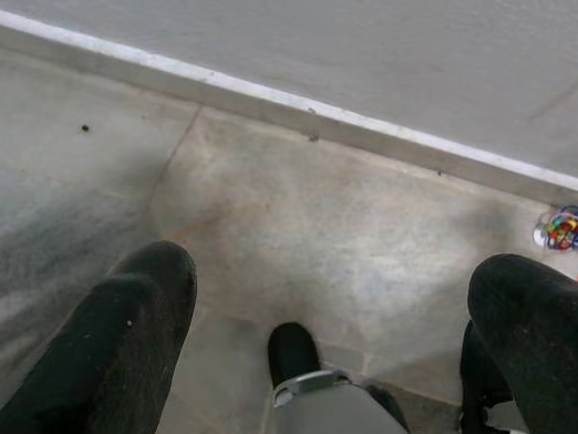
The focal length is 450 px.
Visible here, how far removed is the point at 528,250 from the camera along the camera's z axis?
667 mm

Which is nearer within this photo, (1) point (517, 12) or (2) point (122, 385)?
(2) point (122, 385)

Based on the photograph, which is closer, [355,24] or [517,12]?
[517,12]

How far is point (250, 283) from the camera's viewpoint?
663 mm

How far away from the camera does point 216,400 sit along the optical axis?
0.635 m

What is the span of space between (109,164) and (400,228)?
44.9 cm

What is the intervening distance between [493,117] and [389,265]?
0.257 meters

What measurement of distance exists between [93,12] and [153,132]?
188 mm

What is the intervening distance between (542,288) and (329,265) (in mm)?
592

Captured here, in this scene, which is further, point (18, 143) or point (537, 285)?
point (18, 143)

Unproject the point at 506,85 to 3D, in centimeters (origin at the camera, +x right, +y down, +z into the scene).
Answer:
(21.8, -13.1, 44.5)

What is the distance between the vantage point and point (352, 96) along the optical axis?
0.563m

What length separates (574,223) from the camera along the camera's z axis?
0.661m

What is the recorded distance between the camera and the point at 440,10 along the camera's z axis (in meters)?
0.375

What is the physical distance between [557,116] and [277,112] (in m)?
0.353

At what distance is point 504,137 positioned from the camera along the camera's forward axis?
0.549m

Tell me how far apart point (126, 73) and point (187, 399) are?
1.566 feet

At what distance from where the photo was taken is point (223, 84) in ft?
2.026

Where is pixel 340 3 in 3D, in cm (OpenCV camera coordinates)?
(4.6, -19.0, 40.4)

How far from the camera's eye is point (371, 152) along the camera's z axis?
2.249 feet

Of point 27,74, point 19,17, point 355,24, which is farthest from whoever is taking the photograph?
point 27,74

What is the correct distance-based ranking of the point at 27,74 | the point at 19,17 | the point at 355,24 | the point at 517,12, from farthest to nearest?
the point at 27,74 → the point at 19,17 → the point at 355,24 → the point at 517,12

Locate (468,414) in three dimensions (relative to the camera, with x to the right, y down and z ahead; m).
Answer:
(0.242, 0.266, 0.587)
